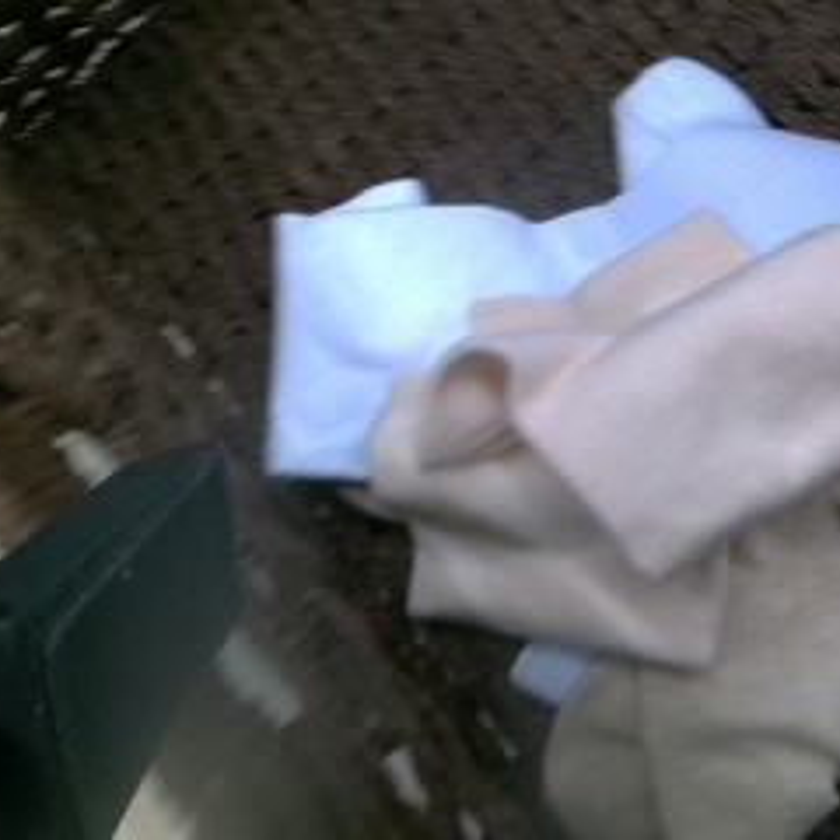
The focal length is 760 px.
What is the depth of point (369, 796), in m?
0.137
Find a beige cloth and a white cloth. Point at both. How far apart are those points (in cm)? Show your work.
Beige cloth: pixel (649, 407), depth ~ 15.1 cm
White cloth: pixel (390, 260), depth ~ 21.0 cm
Gap in the image plane ~ 7.4 cm
Depth gap = 21.0 - 15.1 = 5.9 cm
Straight-line distance = sqrt(gap in the image plane**2 + depth gap**2) = sqrt(7.4**2 + 5.9**2) = 9.5 cm
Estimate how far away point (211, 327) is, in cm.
23.6
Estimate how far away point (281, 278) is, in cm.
21.6
